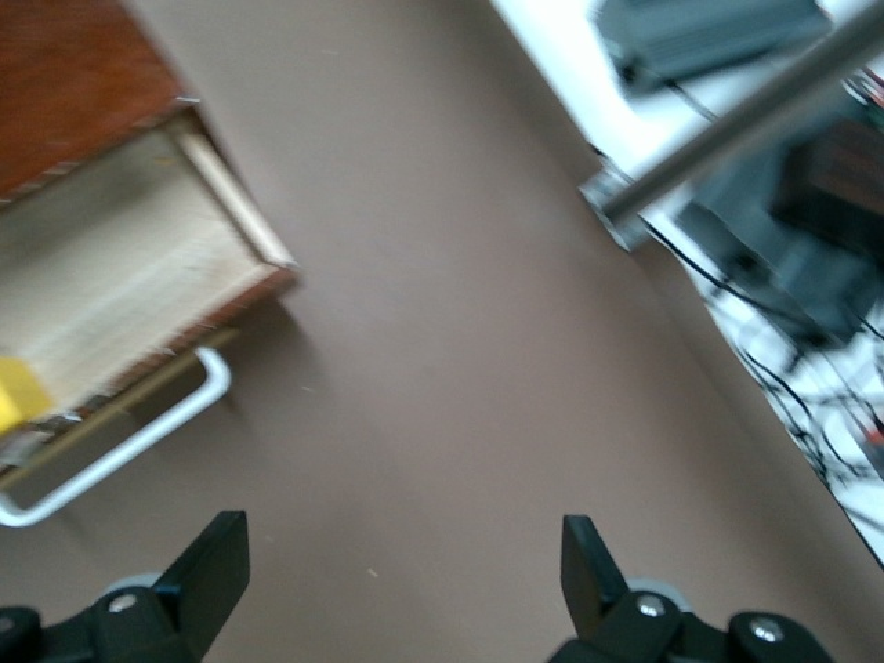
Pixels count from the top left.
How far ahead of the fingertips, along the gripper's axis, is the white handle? About 18.3 centimetres along the axis.
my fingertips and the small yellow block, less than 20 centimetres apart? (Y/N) N
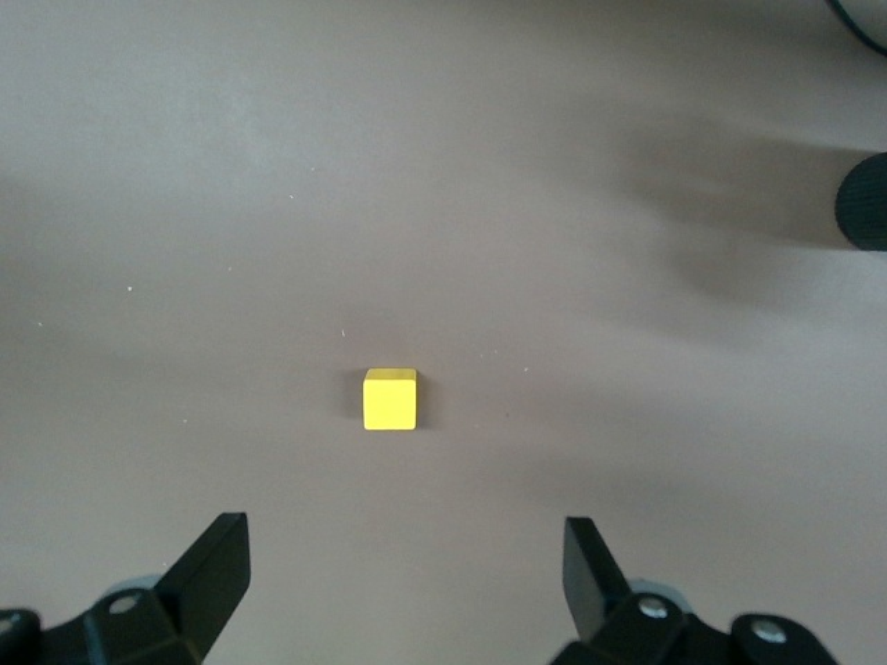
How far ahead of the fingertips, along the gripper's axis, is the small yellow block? About 34.5 centimetres along the axis.
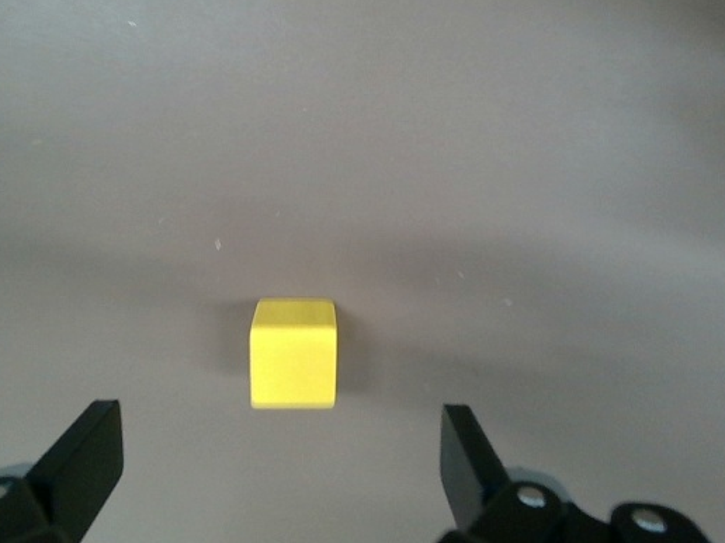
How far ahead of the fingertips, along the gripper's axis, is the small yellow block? About 14.3 centimetres along the axis.
